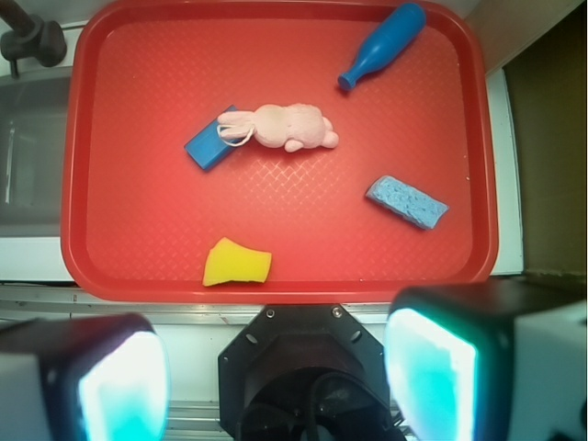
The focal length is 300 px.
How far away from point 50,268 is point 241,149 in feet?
0.72

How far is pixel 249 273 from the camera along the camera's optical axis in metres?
0.26

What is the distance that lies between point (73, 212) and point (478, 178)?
0.39 m

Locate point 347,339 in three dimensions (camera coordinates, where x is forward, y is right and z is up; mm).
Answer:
(274, 63, -105)

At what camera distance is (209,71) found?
297mm

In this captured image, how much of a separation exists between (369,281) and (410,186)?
0.10 metres

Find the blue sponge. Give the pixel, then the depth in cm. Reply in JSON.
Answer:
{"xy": [406, 201], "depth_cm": 27.2}

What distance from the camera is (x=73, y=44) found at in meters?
0.30

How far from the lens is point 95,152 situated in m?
0.29

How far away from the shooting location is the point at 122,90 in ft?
0.96

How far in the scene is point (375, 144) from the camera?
0.972ft

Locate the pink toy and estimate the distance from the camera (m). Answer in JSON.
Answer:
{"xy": [289, 127], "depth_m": 0.257}

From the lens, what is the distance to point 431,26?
0.30 m

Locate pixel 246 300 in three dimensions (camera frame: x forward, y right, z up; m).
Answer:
(0.272, -0.029, -0.068)

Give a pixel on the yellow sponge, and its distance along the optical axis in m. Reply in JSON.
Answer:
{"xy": [236, 263], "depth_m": 0.262}

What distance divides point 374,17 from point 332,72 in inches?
3.00

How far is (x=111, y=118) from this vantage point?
0.956 ft
